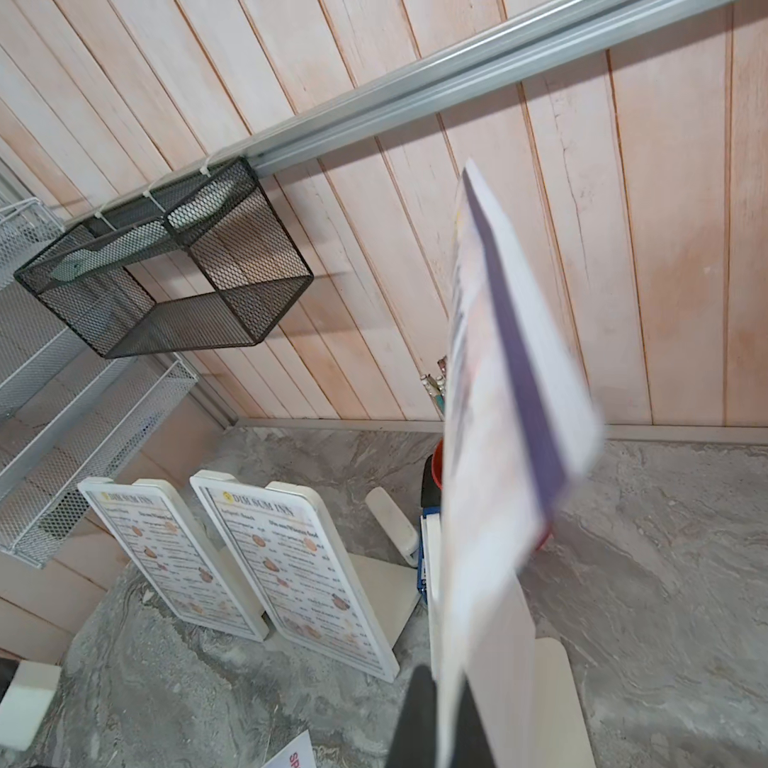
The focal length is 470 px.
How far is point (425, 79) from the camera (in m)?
0.355
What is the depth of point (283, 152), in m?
0.452
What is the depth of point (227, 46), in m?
0.437
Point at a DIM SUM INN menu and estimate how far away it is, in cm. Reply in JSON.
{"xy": [201, 586], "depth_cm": 55.0}
